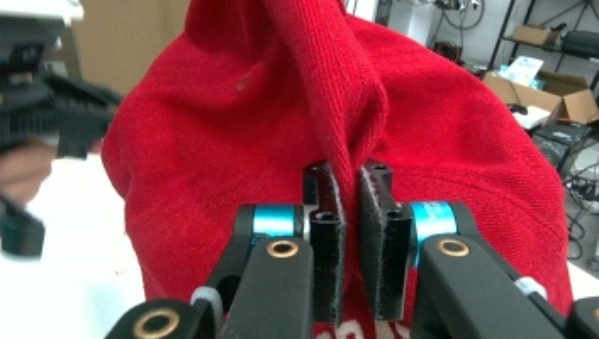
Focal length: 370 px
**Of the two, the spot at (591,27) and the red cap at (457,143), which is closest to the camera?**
The red cap at (457,143).

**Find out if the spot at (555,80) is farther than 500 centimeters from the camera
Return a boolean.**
False

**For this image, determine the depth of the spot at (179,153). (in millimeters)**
154 millimeters.

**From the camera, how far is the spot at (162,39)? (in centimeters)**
169.8 centimeters.

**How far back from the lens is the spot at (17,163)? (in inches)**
8.6 inches.

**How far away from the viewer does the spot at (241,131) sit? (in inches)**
5.9 inches.

